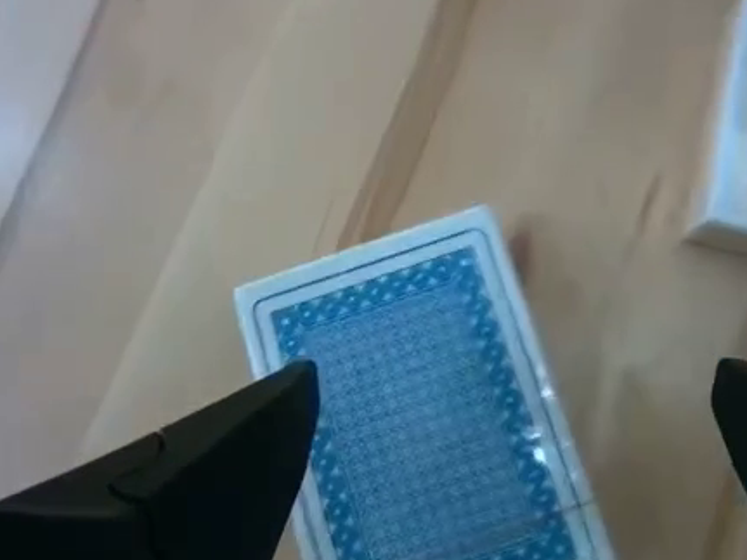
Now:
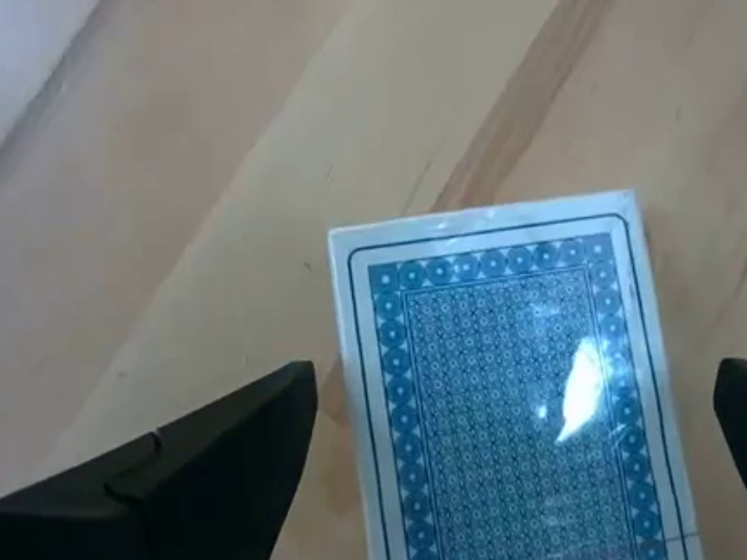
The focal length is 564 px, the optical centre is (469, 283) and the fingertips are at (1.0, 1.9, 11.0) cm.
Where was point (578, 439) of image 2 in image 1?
[470, 431]
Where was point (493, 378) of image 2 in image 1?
[388, 389]
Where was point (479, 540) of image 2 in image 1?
[396, 533]
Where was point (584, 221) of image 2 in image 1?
[448, 239]
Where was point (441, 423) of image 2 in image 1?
[349, 436]
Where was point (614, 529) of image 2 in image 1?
[515, 507]
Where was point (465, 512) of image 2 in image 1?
[380, 510]
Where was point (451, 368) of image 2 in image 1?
[352, 387]
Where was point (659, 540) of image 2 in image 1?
[557, 511]
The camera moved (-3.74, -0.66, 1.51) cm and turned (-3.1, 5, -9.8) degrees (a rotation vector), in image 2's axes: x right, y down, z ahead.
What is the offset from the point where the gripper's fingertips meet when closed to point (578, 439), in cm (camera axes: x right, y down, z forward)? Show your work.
Match in image 1: (470, 431)
Lens distortion: small
Corrected for the turn = (470, 431) rotated by (3.1, -5, 9.8) degrees = (399, 394)
Parallax in x = 399 − 578 = -179 px
Pixels from centre = 399 − 469 = -70 px
Depth = (focal length × move right − pixels from centre × move ahead) ÷ parallax = (564 × (-3.74) − (-70) × 1.51) ÷ (-179) = (-2109.36 − (-105.7)) ÷ (-179) = -2003.66 ÷ (-179) = 11.2 cm
Right of the camera = (x − centre x) × depth ÷ focal length = (578 − 469) × 11.2 ÷ 564 = 2.2 cm
Down from the camera = (y − centre y) × depth ÷ focal length = (439 − 283) × 11.2 ÷ 564 = 3.1 cm
From the fingertips = (right, down, depth) − fingertips = (2.2, 3.1, 11.2) − (1.0, 1.9, 11.0) = (1.2, 1.2, 0.2) cm
Between the fingers? maybe
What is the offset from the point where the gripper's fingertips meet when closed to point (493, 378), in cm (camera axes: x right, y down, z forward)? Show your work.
Match in image 1: (388, 389)
Lens distortion: small
Corrected for the turn = (388, 389) rotated by (3.1, -5, 9.8) degrees = (324, 340)
Parallax in x = 324 − 493 = -169 px
Pixels from centre = 324 − 469 = -145 px
Depth = (focal length × move right − pixels from centre × move ahead) ÷ parallax = (564 × (-3.74) − (-145) × 1.51) ÷ (-169) = (-2109.36 − (-218.95)) ÷ (-169) = -1890.41 ÷ (-169) = 11.2 cm
Right of the camera = (x − centre x) × depth ÷ focal length = (493 − 469) × 11.2 ÷ 564 = 0.5 cm
Down from the camera = (y − centre y) × depth ÷ focal length = (378 − 283) × 11.2 ÷ 564 = 1.9 cm
From the fingertips = (right, down, depth) − fingertips = (0.5, 1.9, 11.2) − (1.0, 1.9, 11.0) = (-0.5, 0.0, 0.2) cm
Between the fingers? yes
